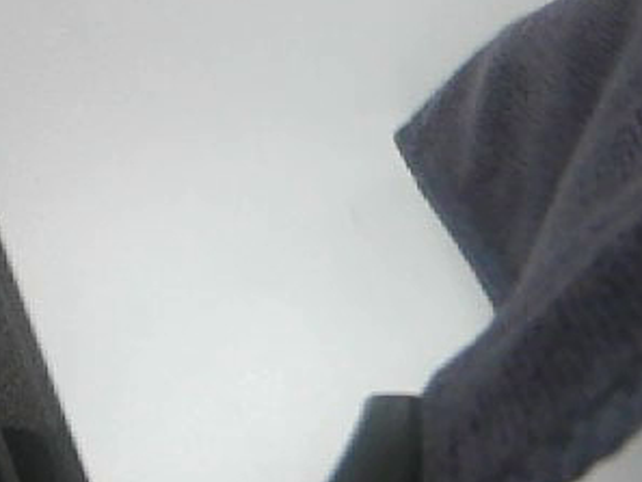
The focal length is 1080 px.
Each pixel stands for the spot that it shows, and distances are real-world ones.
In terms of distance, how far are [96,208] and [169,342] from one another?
45 millimetres

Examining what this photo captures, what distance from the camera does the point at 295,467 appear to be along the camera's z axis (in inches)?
11.06

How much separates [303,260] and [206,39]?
3.00 inches

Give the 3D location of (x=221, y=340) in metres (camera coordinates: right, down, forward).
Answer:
(-0.026, 0.026, 0.294)

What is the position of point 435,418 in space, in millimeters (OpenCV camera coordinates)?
(12, 18, 109)

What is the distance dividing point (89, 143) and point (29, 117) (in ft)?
0.07

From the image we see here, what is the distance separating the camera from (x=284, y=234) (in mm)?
302

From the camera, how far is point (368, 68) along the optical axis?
316 mm

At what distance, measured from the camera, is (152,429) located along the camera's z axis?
0.946 ft

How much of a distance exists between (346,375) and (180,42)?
0.371 feet

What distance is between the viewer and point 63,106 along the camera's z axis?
0.32 meters

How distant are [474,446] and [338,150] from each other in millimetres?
212

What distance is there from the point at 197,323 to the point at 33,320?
44mm

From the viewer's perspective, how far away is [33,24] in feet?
1.09

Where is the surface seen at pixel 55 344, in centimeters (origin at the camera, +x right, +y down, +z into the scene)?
(-7.0, 2.7, 29.9)

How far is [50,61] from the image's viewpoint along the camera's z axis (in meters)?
0.33

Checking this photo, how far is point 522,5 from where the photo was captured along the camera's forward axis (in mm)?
317

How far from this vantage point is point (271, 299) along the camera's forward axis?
11.65 inches
